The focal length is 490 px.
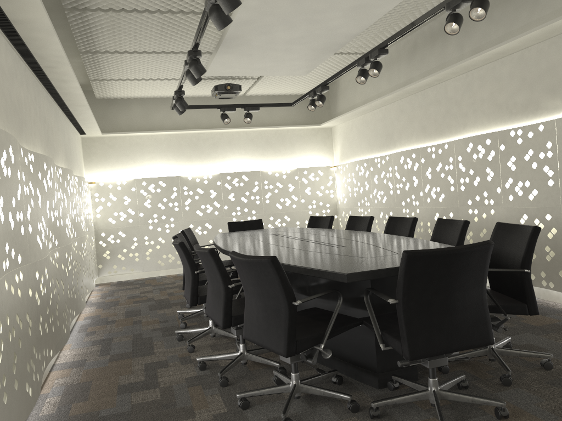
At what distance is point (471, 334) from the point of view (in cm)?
202

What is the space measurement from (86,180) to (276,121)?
9.45 feet

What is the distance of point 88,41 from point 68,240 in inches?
69.0

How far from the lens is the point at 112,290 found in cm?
605

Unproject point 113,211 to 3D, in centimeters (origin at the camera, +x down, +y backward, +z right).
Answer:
(2, -665, -228)

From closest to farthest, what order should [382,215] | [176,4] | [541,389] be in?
[541,389] → [176,4] → [382,215]

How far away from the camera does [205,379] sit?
2.78 meters

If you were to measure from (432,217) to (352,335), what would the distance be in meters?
2.92

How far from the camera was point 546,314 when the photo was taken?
137 inches

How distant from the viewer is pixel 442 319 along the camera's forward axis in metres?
1.98

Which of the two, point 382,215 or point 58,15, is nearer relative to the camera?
point 58,15

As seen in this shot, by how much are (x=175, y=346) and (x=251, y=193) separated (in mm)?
3958

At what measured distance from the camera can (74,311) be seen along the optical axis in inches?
165

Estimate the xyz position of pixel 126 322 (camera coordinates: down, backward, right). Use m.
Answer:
(0.99, -4.30, -1.37)

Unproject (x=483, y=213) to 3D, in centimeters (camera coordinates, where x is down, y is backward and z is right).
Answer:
(3, -445, 185)

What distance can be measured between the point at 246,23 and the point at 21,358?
7.67 feet

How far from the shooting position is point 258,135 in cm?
738

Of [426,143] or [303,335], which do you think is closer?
[303,335]

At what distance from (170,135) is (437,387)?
5.69m

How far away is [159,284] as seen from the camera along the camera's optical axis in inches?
245

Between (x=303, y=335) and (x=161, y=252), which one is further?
(x=161, y=252)

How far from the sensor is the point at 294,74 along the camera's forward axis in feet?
15.3

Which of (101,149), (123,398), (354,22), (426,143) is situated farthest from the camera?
(101,149)
